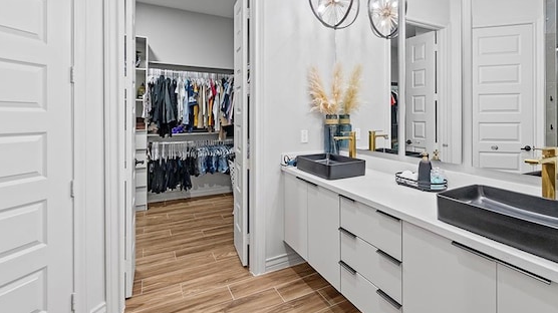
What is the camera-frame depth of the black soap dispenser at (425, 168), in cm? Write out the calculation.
Edge pixels: (426, 153), (423, 187)
True size across the line of sight: about 19.9 cm
Size in the image = sqrt((426 - 423)^2 + (187 - 153)^2) = 34 px
Focal length: about 300 px
Distance from the camera = focal length * true size / size in the image = 300 * 19.9 / 34 = 175.6 cm
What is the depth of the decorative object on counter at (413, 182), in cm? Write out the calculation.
Edge pixels: (395, 181), (447, 181)
True size across the line of sight: about 31.2 cm
Size in the image = 447 - 395 = 52 px
Distance from the camera = focal length * true size / size in the image = 300 * 31.2 / 52 = 180.0 cm
